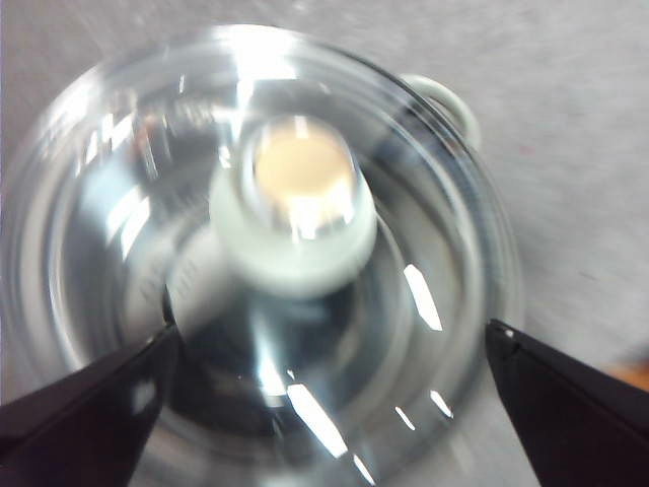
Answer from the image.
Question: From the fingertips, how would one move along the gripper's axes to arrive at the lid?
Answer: 3.6 cm left, 3.1 cm up, 6.7 cm forward

